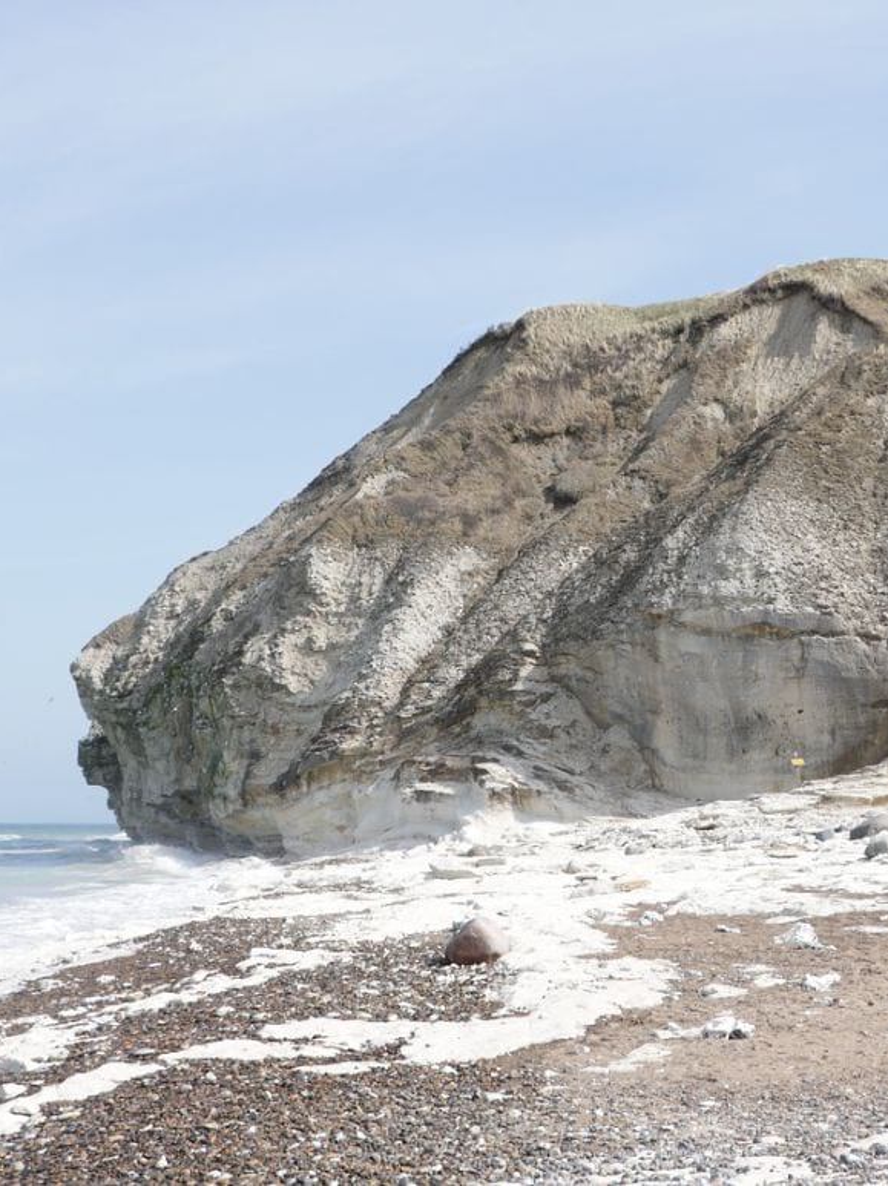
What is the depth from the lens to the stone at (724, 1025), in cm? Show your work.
Edges: (701, 1027), (754, 1027)
Physical size across the view ≈ 29.2 cm
Size in the image = 754 - 701 = 53 px
Focal length ≈ 1550 px
Distance = focal length × physical size / size in the image = 1550 × 29.2 / 53 = 854.0 cm
